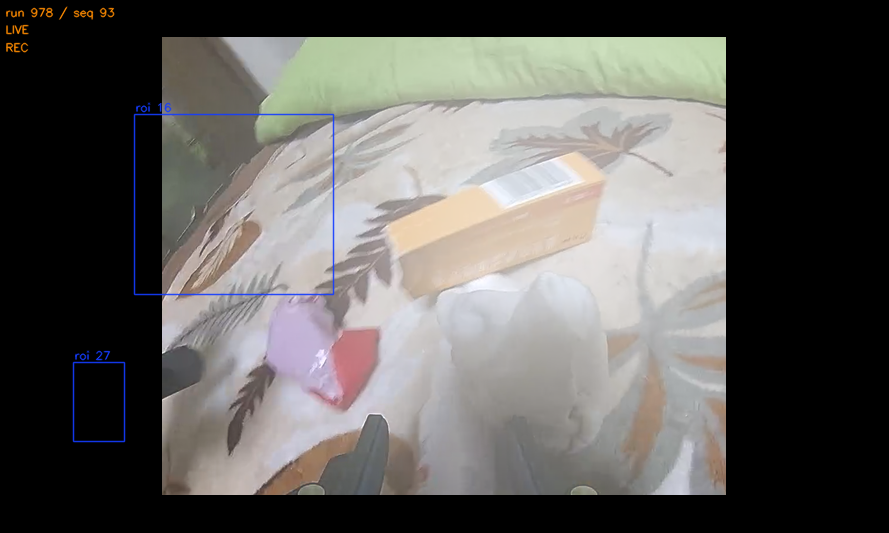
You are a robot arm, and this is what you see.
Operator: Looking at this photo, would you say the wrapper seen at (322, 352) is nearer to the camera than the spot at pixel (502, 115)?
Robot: yes
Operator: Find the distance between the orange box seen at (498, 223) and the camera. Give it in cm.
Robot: 15 centimetres
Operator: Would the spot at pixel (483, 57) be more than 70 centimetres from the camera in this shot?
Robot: no
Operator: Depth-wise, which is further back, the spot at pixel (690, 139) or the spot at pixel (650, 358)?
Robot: the spot at pixel (690, 139)
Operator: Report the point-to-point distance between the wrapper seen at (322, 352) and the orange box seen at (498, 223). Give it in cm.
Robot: 11 centimetres
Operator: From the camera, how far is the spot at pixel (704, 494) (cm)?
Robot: 9 centimetres
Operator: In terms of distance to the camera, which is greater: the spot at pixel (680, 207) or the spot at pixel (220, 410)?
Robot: the spot at pixel (220, 410)
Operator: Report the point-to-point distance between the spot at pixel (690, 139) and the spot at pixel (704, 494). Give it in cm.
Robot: 24 centimetres
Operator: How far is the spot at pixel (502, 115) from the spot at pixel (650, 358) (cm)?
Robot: 28 centimetres
